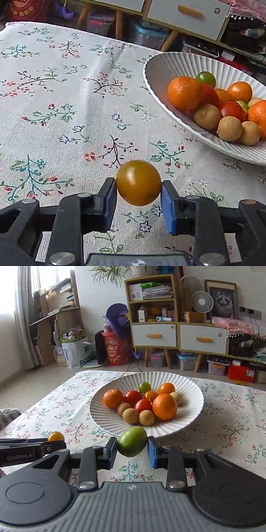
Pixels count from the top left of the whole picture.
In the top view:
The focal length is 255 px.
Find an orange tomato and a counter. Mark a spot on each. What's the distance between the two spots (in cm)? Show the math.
Orange tomato: pixel (139, 182), depth ≈ 14.2 cm
Counter: pixel (9, 112), depth ≈ 21.9 cm
Gap across the image ≈ 13.0 cm
Depth gap = 21.9 - 14.2 = 7.7 cm
Total distance = √(gap across the image² + depth gap²) = √(13.0² + 7.7²) = 15.1 cm
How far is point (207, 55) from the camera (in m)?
1.20
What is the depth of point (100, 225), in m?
0.10
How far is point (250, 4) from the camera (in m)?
1.05
